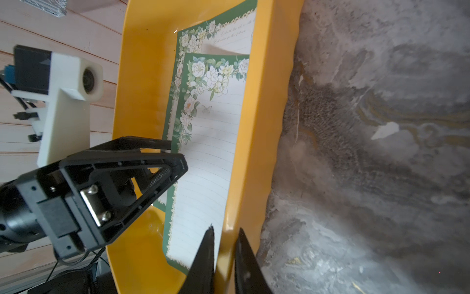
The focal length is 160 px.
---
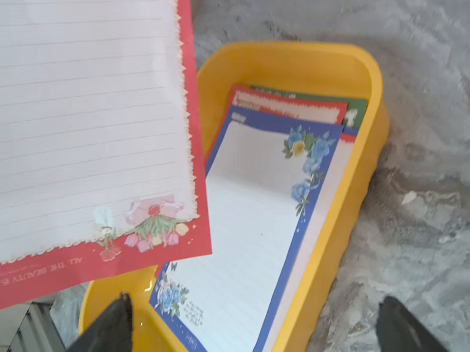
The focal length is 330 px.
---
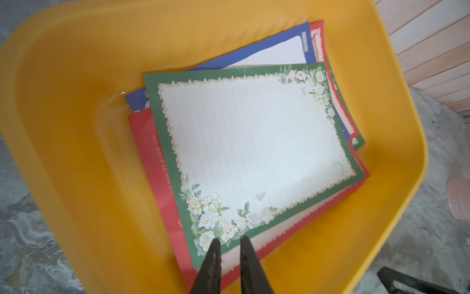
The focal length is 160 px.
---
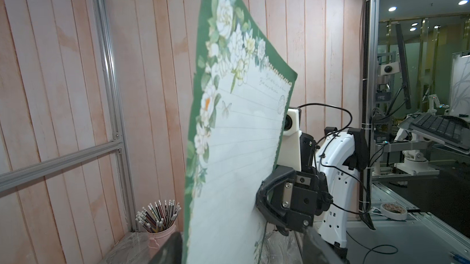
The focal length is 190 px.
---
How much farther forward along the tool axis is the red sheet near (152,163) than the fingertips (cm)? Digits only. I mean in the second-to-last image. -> 6.1
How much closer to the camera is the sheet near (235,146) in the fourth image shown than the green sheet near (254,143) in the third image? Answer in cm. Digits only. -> 5.1
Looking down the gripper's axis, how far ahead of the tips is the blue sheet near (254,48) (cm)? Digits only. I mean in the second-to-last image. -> 15.4
